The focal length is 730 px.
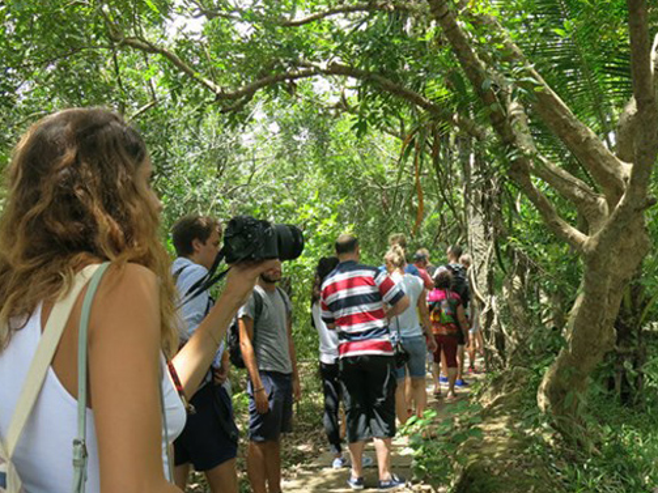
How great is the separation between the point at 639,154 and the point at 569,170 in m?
3.01

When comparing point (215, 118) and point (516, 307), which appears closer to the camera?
point (516, 307)

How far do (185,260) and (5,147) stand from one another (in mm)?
2532

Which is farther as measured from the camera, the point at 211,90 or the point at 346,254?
the point at 211,90

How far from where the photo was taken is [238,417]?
8963 mm

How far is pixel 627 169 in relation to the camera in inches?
189

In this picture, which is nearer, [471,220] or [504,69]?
[504,69]

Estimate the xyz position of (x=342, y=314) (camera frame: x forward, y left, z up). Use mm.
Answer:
(5675, -103, -531)

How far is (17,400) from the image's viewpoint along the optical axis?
1.36 metres

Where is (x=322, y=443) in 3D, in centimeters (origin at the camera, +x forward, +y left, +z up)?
(772, 7, -210)

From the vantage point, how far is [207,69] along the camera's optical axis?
293 inches

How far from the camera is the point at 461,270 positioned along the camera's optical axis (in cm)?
966

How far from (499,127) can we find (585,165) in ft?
2.11

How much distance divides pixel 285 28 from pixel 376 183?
31.3 feet

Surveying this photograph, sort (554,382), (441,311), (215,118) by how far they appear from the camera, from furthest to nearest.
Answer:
1. (215,118)
2. (441,311)
3. (554,382)

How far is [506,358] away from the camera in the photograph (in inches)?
321

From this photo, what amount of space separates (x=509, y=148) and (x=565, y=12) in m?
1.58

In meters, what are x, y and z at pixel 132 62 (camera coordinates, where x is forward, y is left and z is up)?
(11.71, 3.12, 2.93)

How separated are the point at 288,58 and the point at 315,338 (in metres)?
4.59

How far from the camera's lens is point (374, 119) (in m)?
5.87

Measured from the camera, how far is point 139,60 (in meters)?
12.2

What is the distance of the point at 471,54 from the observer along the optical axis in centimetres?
453

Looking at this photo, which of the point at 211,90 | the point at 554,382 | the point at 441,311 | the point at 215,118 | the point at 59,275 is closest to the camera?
the point at 59,275
